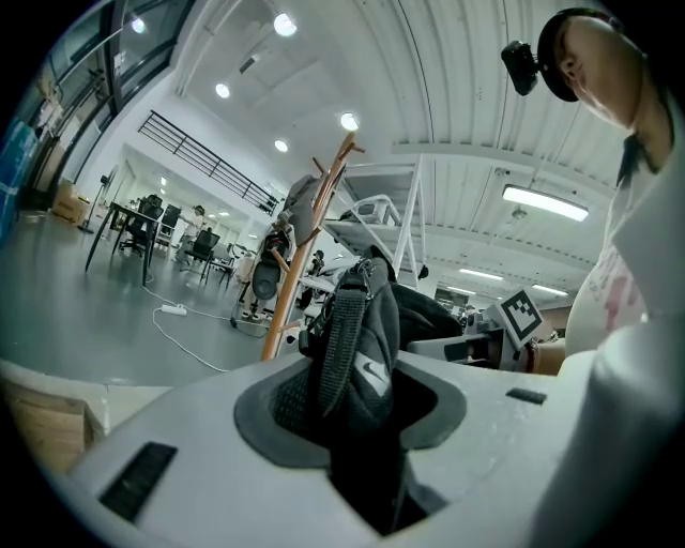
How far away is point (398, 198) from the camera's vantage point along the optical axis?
3.914ft

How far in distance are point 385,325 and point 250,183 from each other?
680.9 cm

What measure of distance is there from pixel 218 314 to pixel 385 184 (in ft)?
7.063

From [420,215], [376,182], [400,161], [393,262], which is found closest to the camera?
[393,262]

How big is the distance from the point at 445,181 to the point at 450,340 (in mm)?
2565

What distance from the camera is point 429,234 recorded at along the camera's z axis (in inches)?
131.05

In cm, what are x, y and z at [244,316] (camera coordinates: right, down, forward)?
(-124.1, 55.9, 177.1)

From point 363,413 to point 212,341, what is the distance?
1502 millimetres

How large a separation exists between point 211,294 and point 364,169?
2.670m

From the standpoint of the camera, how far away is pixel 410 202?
0.805 m

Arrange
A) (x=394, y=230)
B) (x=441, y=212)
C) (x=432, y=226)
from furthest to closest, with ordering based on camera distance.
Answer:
(x=432, y=226) → (x=441, y=212) → (x=394, y=230)

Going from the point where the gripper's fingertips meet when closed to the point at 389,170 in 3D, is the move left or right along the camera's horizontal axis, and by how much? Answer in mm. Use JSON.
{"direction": "right", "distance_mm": 286}

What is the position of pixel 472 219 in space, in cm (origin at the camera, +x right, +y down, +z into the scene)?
(229.6, -92.5, 239.4)

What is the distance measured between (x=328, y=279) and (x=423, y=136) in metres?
1.896

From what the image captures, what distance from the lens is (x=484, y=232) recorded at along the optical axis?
2.559 m

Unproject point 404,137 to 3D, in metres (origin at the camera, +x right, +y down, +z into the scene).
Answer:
(0.687, -1.559, 1.499)

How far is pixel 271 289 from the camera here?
5.490 ft

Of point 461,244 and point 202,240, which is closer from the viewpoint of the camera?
point 202,240

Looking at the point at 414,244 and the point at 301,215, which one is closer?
the point at 301,215

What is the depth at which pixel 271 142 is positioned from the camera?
4303mm

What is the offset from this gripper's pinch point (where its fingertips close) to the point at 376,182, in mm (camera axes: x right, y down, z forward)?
(221, -707, 978)

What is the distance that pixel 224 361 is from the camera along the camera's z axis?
867mm

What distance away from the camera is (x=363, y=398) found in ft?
0.219

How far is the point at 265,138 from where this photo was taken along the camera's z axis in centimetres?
412.8

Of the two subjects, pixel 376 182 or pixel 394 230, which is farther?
pixel 376 182

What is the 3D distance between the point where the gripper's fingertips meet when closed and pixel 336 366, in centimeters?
4.0

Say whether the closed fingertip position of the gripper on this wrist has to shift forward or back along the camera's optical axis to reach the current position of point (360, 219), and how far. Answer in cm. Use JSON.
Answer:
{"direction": "forward", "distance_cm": 80.9}
